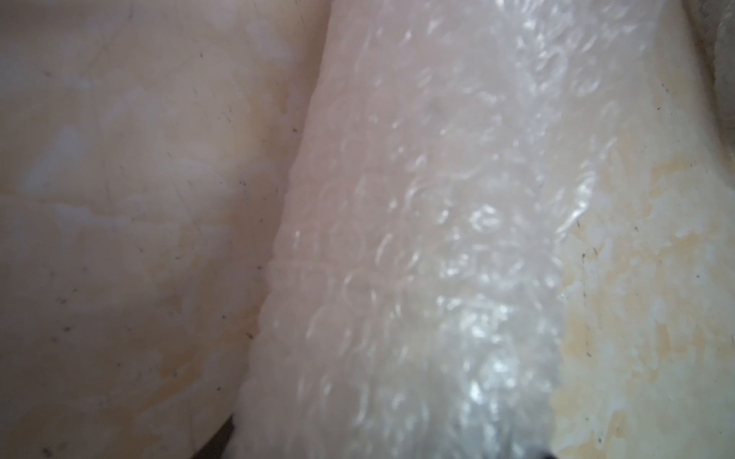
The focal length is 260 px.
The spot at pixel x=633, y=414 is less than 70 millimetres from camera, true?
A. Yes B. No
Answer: B.
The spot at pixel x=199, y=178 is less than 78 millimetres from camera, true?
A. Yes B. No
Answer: B.
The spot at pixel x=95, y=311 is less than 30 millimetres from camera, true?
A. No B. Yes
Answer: A.
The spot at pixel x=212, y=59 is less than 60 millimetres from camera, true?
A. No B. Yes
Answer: A.
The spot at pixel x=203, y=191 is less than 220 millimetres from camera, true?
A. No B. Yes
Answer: B.
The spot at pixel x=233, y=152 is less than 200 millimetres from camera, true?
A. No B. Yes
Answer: B.
